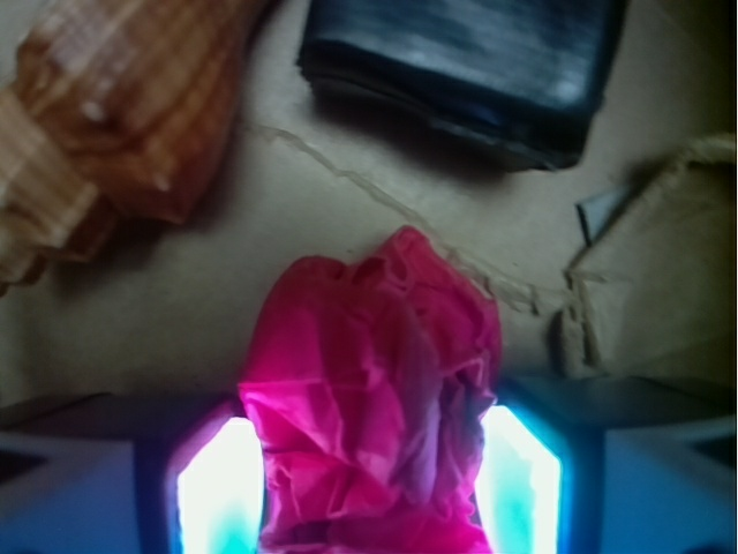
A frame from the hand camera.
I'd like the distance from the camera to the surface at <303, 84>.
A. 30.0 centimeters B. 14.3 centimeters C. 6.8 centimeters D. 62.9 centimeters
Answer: C
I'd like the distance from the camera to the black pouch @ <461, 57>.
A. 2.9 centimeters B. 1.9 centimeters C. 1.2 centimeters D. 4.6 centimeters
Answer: D
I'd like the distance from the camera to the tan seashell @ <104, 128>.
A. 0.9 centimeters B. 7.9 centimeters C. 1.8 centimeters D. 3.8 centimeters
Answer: D
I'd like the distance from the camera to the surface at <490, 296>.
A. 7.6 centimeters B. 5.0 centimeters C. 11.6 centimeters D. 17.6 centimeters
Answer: A
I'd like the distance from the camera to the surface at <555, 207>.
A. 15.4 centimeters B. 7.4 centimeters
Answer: B
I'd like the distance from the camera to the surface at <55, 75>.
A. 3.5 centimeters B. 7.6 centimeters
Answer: A
